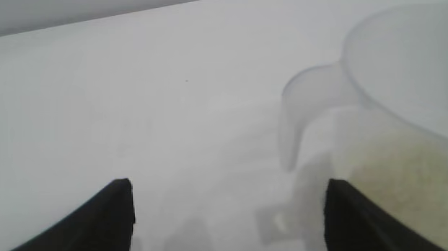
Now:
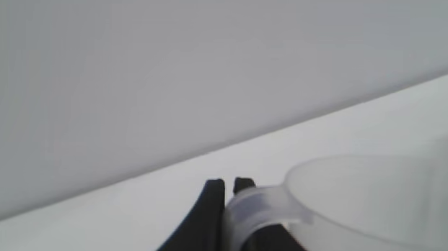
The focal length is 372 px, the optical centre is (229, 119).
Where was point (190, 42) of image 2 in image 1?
out of view
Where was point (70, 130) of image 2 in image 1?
out of view
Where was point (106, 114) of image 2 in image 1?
out of view
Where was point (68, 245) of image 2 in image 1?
[71, 55]
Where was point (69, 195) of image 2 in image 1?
[63, 17]
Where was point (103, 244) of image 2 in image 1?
[113, 55]
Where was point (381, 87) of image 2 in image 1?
out of view
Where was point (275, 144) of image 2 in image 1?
out of view
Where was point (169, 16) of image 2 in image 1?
out of view
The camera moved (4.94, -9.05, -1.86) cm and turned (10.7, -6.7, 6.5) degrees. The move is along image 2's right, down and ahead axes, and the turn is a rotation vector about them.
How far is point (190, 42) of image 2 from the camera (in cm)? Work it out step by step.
Match in image 1: out of view, so can't triangulate
Depth by eye ≈ 32.8 cm
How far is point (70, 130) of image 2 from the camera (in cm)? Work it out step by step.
Match in image 1: out of view, so can't triangulate
Depth by eye ≈ 34.7 cm
